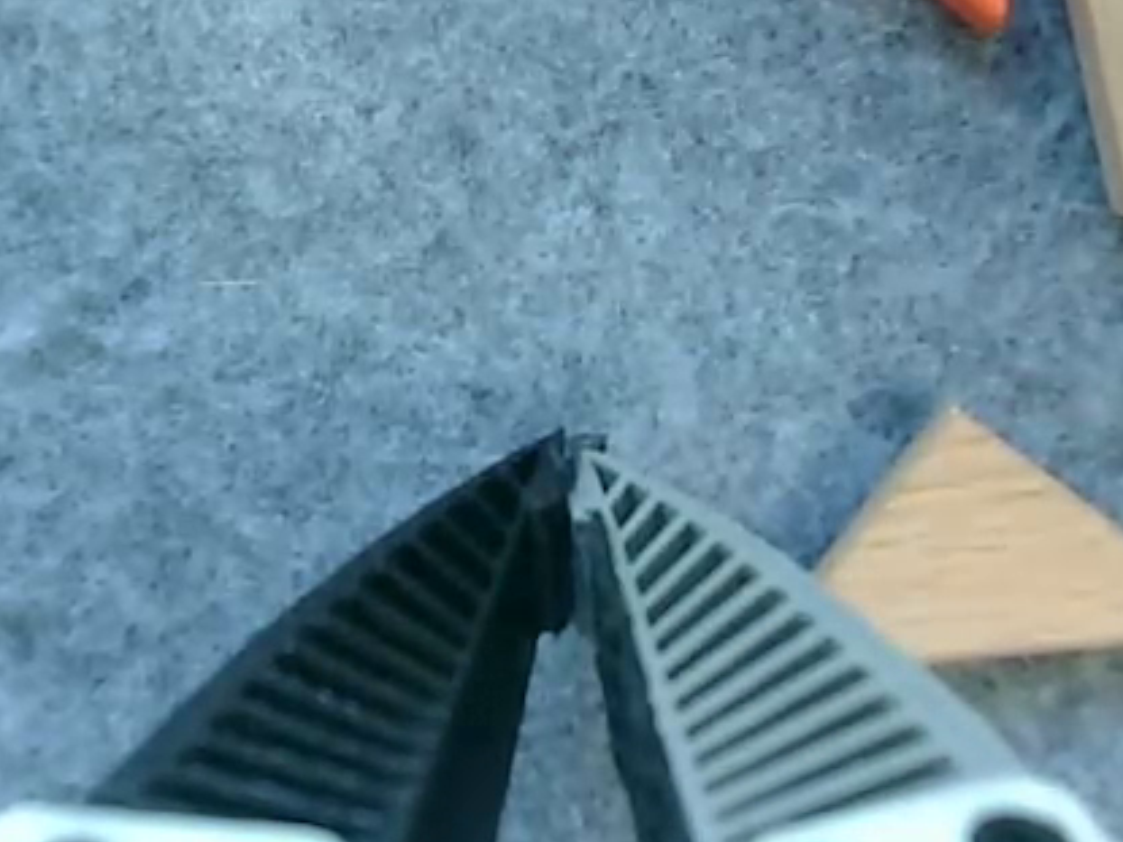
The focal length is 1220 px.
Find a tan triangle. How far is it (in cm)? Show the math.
Position in the image: (1002, 561)
Edges: (985, 659), (1096, 509)
Apparent size = √((1096 - 985)² + (659 - 509)²) = 187 px
Actual size ≈ 1.7 cm
Depth = focal length · actual size / apparent size = 1220 · 1.7 / 187 = 11.1 cm
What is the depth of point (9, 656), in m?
0.135
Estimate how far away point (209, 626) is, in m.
0.132
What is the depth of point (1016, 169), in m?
0.124
